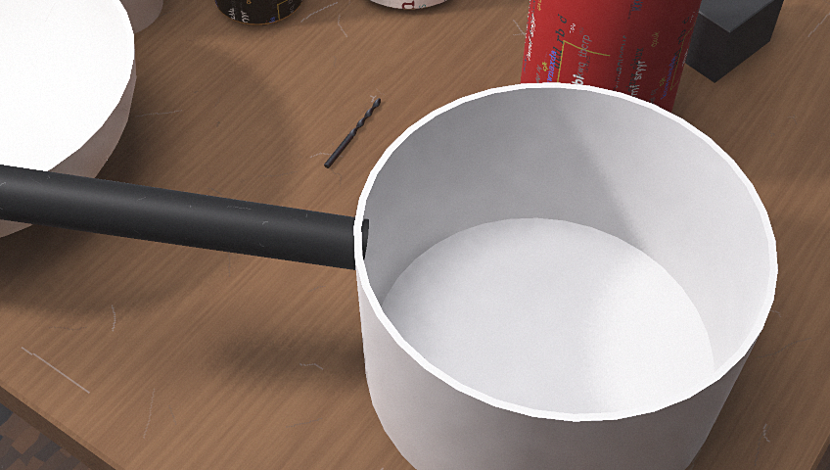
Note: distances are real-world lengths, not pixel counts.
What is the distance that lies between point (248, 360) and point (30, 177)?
0.459 feet

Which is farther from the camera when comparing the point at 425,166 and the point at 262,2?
the point at 262,2

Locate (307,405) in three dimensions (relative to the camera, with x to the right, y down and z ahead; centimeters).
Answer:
(-4.9, 7.7, 53.5)

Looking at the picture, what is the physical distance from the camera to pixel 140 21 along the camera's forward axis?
26.59 inches

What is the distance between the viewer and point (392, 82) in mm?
659

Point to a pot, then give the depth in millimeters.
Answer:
(510, 274), 576 millimeters

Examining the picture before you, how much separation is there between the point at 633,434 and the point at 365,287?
0.116 m

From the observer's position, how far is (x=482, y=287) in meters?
0.571

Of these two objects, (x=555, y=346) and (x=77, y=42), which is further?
(x=77, y=42)

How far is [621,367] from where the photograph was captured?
0.544 meters

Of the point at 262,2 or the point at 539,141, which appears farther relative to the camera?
the point at 262,2

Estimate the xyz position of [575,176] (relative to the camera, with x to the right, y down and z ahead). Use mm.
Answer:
(77, -28, 570)

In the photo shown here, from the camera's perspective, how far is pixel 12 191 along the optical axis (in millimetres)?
457

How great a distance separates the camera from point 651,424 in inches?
17.20

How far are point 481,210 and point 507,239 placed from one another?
0.79 inches

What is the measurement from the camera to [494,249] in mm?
585

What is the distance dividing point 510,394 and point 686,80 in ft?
0.757

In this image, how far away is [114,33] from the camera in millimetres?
605
